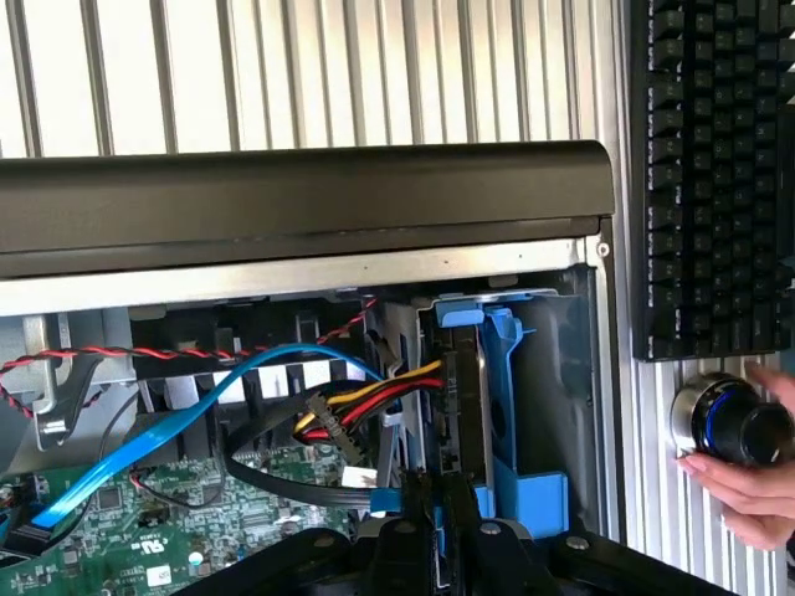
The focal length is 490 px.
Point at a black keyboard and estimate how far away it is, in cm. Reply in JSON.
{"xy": [713, 86], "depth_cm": 34.6}
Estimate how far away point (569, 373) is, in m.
0.217
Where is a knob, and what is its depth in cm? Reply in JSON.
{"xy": [722, 419], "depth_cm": 35.9}
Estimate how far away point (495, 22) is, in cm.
34.5
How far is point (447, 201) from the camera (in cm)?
16.8
